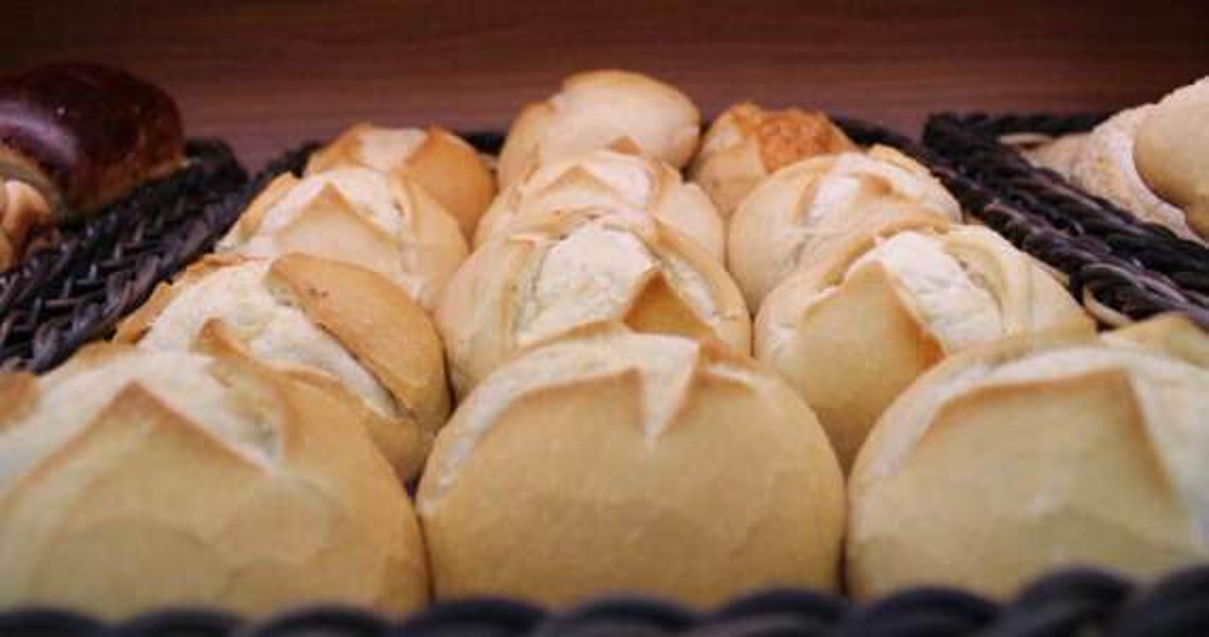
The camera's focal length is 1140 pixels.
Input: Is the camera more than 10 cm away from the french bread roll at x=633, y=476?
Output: Yes.
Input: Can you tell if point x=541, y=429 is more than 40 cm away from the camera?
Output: No.
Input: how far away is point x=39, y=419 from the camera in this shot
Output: Approximately 22.6 cm.
